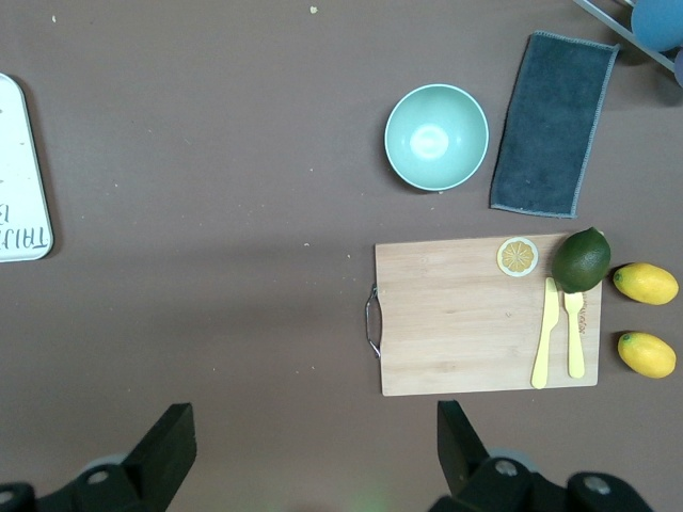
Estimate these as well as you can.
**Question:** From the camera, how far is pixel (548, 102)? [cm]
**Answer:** It's about 56.6 cm away.

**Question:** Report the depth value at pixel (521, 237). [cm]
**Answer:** Roughly 59.2 cm.

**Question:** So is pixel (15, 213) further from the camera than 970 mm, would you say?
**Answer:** no

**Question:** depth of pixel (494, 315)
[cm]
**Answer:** Approximately 61.3 cm.

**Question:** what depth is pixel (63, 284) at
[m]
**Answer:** Approximately 0.630 m.

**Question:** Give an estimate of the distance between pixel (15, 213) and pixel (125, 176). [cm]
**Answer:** It's about 17.8 cm.

